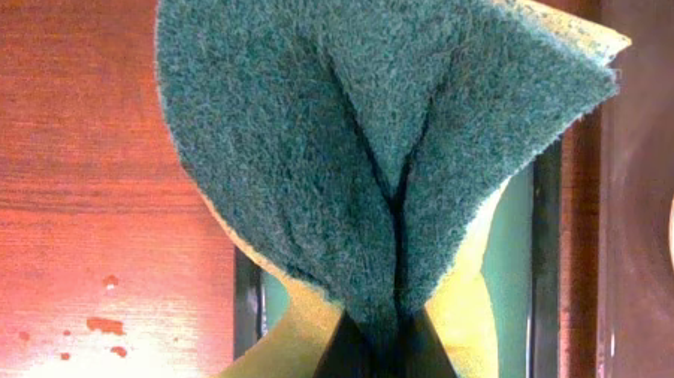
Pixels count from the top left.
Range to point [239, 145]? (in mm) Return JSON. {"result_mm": 81}
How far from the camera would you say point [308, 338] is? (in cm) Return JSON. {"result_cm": 10.6}
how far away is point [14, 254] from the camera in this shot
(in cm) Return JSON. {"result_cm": 35.3}
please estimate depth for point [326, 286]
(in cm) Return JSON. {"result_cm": 8.6}
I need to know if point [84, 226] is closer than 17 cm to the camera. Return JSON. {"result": false}
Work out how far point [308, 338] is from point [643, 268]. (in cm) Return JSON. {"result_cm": 28.0}
